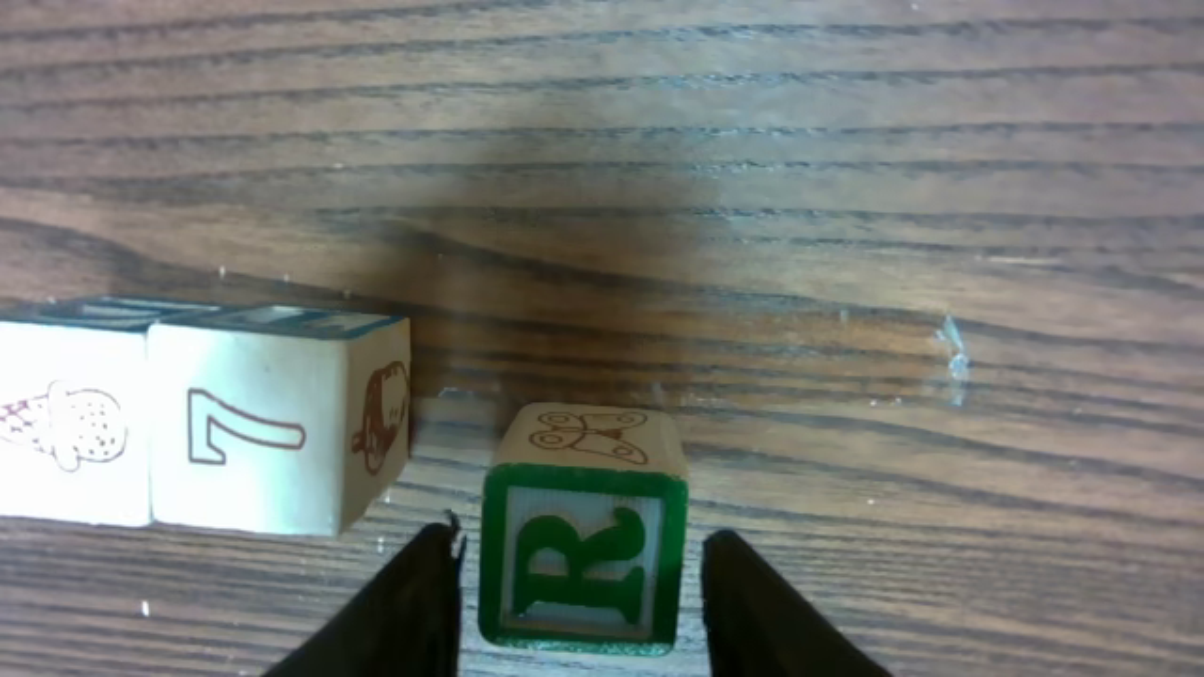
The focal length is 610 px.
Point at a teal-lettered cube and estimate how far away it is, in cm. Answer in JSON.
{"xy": [587, 489], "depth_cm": 8.1}
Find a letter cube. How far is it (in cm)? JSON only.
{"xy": [283, 378], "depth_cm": 8.7}
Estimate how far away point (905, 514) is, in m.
0.118
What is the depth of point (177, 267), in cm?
11.5
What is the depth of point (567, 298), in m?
0.113
